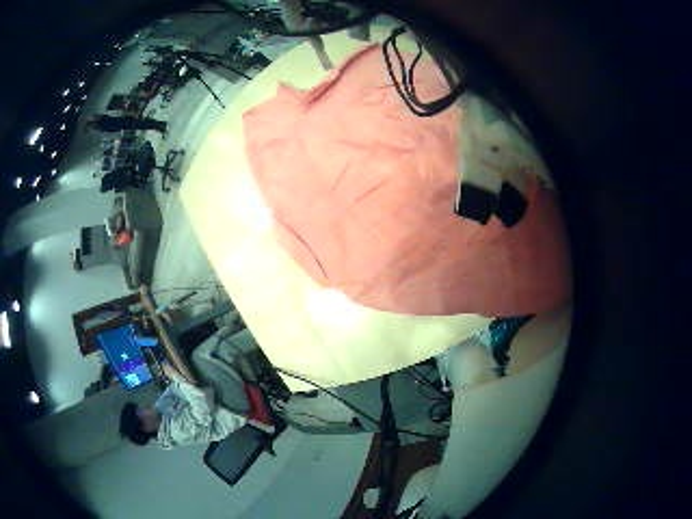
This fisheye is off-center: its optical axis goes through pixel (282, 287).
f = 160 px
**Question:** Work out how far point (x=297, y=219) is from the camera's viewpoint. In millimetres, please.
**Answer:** 261

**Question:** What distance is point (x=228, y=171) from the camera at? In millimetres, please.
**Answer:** 344

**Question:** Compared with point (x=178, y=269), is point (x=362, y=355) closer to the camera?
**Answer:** yes

